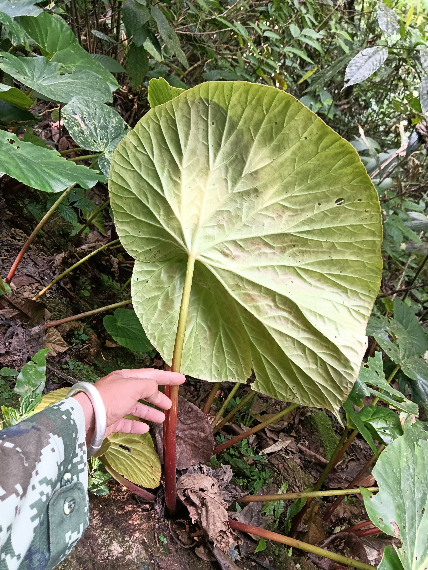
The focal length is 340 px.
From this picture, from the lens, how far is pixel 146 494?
810 mm

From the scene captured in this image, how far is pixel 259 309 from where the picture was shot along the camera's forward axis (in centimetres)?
74

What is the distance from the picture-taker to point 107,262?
145cm

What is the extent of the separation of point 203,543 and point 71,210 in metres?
1.16

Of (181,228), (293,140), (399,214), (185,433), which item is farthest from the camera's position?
(399,214)

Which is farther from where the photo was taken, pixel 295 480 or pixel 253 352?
pixel 295 480

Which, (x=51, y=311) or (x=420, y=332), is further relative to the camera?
(x=420, y=332)

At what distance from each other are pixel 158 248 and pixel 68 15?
5.34ft

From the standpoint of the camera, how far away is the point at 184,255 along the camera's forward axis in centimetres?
79

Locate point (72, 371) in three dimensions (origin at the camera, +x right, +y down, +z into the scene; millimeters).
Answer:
(-420, 258, 1006)

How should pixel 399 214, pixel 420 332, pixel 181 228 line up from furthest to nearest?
pixel 399 214 > pixel 420 332 > pixel 181 228

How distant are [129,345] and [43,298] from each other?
0.36m

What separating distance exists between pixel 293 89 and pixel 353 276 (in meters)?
2.37

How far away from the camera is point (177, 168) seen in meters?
0.69

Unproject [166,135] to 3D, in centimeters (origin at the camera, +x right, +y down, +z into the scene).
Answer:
(-9, -29, 66)

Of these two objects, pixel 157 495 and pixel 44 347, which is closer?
pixel 157 495

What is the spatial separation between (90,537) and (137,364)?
0.56 m

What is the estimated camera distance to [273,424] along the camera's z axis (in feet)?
4.31

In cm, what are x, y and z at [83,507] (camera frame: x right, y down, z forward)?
(-19, 33, 49)

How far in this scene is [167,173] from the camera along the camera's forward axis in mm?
694

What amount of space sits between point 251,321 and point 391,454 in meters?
0.41

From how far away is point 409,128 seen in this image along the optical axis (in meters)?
2.48

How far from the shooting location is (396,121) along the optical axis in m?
2.76
